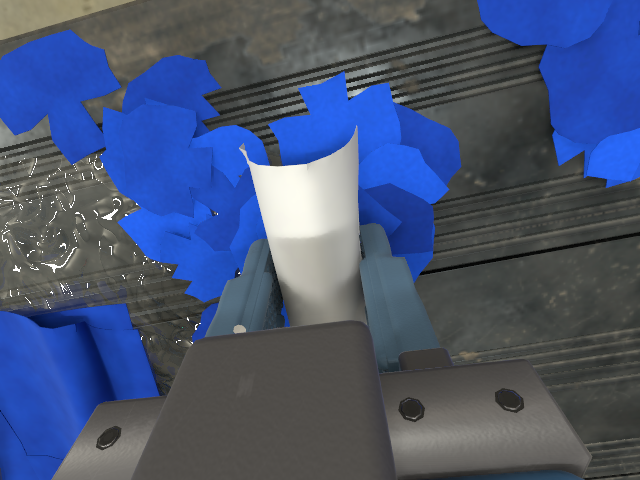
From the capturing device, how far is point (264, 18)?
15.7 cm

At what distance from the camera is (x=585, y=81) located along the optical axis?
15.9 cm

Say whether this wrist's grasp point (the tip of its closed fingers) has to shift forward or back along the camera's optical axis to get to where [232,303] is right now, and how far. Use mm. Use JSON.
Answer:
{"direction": "back", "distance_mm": 44}

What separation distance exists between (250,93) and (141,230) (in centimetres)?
10.0

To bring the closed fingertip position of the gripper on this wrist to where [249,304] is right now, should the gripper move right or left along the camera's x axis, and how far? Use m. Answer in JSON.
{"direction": "left", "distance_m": 0.024}

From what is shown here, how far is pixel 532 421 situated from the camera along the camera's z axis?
0.06 m

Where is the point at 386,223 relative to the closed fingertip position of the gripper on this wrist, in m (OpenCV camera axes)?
(0.036, -0.017, 0.024)

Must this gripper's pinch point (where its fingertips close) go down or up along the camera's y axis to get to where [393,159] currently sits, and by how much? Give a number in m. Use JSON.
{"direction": "up", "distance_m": 0.050}

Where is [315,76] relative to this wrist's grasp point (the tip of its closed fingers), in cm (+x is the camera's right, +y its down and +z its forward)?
(-0.2, -8.9, 0.8)

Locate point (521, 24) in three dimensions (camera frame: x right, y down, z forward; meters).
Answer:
(0.092, -0.099, 0.152)

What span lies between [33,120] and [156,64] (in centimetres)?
7.5

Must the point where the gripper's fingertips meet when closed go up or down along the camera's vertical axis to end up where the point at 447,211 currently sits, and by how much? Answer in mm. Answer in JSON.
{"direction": "up", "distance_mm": 24}

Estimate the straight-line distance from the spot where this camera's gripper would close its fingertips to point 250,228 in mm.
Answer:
52

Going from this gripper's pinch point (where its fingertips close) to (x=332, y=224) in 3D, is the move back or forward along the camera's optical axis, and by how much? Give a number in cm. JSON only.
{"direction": "back", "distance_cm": 4.6}

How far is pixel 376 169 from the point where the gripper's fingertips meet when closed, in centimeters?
5.7

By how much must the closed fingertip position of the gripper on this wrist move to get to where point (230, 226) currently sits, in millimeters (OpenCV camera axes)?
(-51, -15, 31)

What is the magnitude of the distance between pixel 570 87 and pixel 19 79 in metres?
0.27

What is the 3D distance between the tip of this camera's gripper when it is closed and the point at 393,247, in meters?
0.05

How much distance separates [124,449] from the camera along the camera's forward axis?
0.07 m

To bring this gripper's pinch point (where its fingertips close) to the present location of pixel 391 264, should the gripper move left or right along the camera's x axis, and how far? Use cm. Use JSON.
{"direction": "right", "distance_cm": 2.5}
